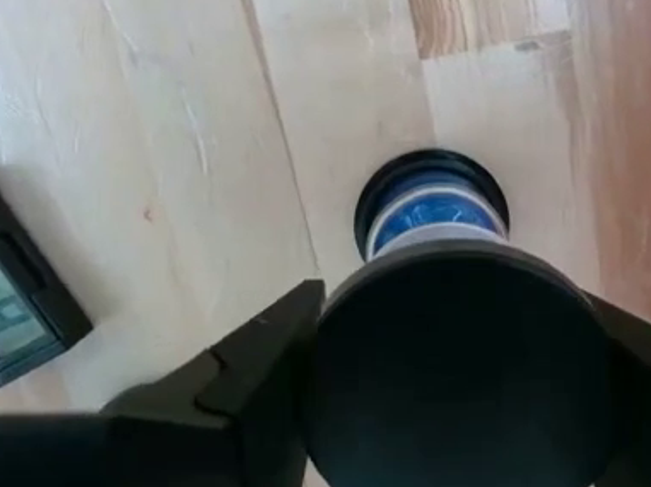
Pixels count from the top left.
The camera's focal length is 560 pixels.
What about the large black cylinder @ (455, 371), within 0.69 inches of the jaw tips?
Answer: No
